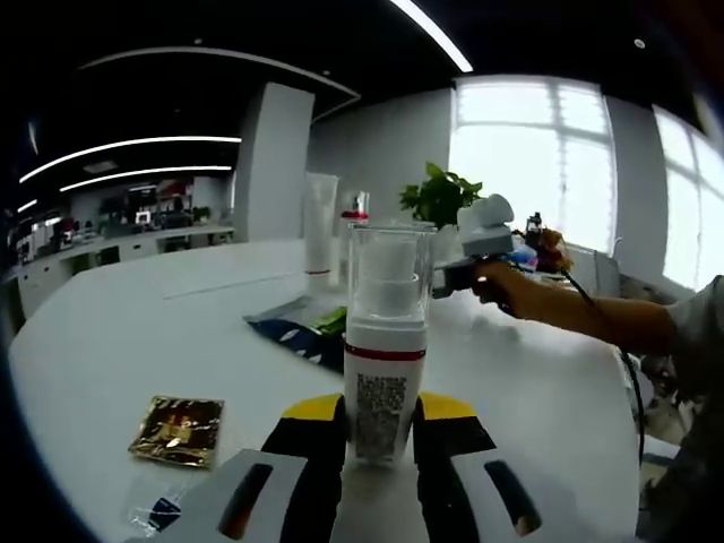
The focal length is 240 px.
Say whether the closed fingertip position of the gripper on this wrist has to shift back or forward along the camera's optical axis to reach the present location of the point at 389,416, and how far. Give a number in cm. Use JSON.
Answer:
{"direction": "back", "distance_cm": 4.3}

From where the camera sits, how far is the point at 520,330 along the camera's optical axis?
26.9cm

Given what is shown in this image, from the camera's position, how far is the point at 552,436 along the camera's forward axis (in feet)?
0.346

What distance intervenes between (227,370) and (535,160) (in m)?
2.388

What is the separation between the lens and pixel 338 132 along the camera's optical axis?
2.857 meters

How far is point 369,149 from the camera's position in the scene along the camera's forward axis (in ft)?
8.618

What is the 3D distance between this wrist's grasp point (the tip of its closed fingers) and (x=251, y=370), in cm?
10.6

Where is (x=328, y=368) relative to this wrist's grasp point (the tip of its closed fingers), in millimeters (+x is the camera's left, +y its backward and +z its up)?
(33, -59, -18)

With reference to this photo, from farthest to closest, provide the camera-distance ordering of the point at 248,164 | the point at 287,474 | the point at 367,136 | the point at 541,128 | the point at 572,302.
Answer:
1. the point at 367,136
2. the point at 248,164
3. the point at 541,128
4. the point at 572,302
5. the point at 287,474

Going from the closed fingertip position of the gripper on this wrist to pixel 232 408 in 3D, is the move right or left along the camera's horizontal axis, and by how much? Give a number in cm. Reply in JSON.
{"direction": "left", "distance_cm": 9.1}

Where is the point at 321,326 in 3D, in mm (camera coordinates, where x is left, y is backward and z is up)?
(54, -247, -45)

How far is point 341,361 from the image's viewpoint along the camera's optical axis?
0.630ft

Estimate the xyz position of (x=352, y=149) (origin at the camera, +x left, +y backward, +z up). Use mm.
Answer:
(271, -2773, 1756)

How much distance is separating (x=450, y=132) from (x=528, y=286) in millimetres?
2407

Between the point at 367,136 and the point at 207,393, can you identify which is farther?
the point at 367,136

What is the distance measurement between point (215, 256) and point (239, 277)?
27.2cm

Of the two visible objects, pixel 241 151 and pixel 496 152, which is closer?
pixel 496 152

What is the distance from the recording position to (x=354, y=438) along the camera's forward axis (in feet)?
0.284

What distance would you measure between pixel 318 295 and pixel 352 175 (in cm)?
287.6

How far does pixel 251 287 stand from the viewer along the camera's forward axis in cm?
35.5

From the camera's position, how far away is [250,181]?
7.485 ft

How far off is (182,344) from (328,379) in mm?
156

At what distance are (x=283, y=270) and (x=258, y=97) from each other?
2.951m

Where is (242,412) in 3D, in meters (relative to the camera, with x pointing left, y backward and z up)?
(0.085, -0.123, -0.084)

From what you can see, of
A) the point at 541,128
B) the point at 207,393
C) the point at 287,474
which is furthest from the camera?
the point at 541,128

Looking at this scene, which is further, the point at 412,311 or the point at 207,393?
the point at 207,393

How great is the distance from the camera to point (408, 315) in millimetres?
75
